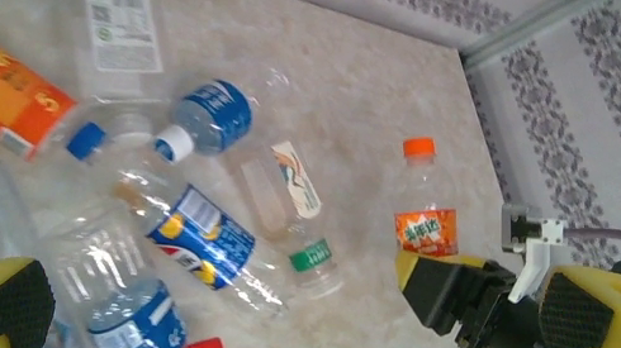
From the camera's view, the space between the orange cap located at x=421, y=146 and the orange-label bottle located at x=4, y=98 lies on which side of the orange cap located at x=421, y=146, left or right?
left
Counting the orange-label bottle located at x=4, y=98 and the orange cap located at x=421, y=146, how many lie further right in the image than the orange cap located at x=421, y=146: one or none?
none
